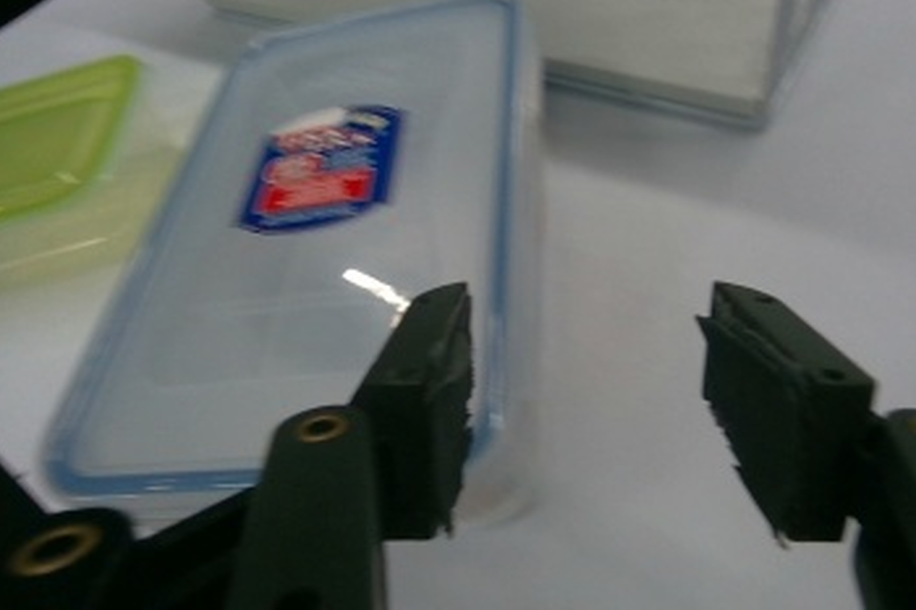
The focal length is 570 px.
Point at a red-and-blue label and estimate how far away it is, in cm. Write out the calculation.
Position in the image: (323, 171)
Edges: (249, 196), (396, 147)
Span in the image = √((396 - 249)² + (196 - 147)²) = 155 px
Actual span ≈ 5.0 cm
Depth = focal length × actual span / span in the image = 570 × 5.0 / 155 = 18.4 cm
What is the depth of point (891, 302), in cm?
19.6
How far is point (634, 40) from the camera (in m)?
0.274
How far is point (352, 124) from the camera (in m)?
0.189
